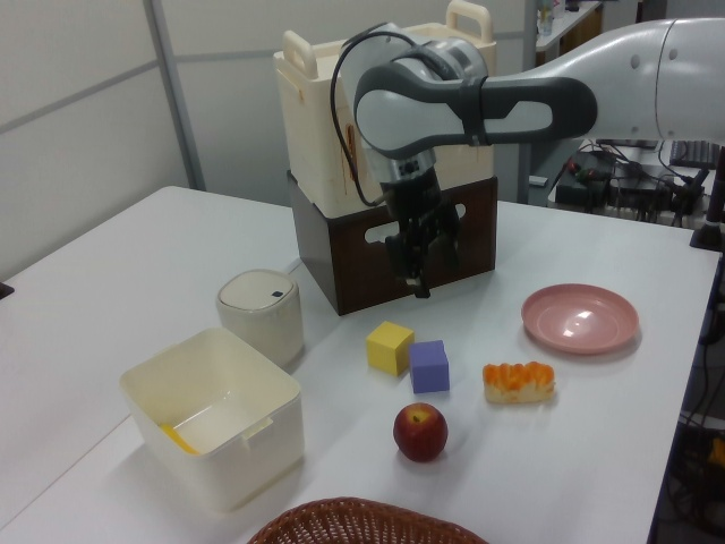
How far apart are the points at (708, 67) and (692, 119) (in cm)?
4.6
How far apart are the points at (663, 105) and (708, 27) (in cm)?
7.3
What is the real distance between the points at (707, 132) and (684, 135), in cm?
2.0
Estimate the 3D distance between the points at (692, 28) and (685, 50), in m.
0.02
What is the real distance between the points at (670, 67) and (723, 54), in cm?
4.1
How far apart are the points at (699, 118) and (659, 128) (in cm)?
3.7
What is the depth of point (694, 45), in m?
0.59
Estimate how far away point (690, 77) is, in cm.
59.4
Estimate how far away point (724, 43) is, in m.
0.58
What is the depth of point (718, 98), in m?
0.59
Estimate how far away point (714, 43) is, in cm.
58.7
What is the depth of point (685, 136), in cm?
63.5
